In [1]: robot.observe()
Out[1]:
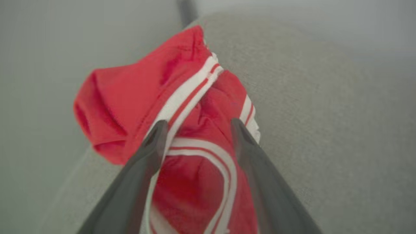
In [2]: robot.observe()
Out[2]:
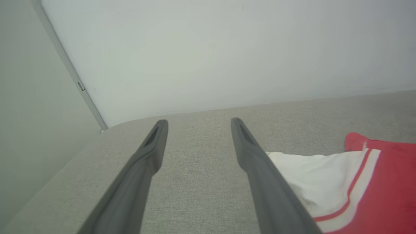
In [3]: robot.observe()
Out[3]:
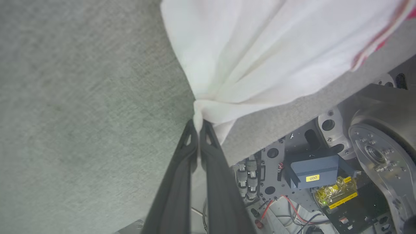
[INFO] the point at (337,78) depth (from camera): 0.099m.
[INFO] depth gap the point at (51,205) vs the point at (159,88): 0.040m.
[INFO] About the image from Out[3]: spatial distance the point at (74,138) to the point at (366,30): 0.196m.
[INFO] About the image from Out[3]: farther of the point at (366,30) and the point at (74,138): The point at (74,138).
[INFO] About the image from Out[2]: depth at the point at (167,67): 0.588m.
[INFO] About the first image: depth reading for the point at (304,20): 0.212m.
